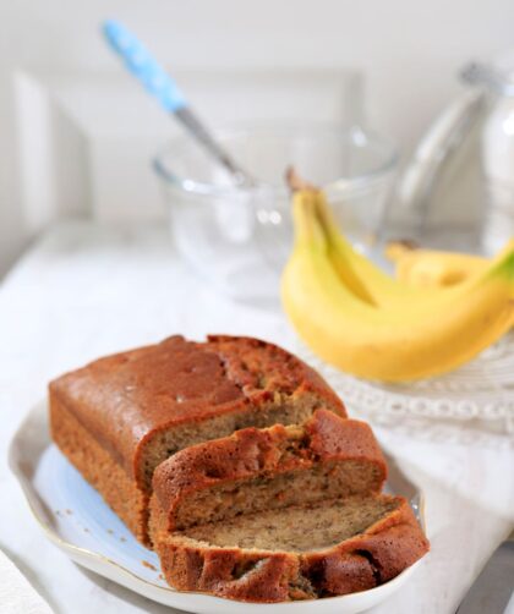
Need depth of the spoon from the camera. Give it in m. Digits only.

1.2

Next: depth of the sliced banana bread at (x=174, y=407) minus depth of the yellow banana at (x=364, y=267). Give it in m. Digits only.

-0.2

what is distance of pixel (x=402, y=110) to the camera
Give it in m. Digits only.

1.3

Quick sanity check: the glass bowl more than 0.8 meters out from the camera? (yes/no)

yes

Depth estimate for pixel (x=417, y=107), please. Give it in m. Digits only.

1.3

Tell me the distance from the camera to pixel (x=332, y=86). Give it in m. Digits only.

1.3

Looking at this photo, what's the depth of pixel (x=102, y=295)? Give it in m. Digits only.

1.2

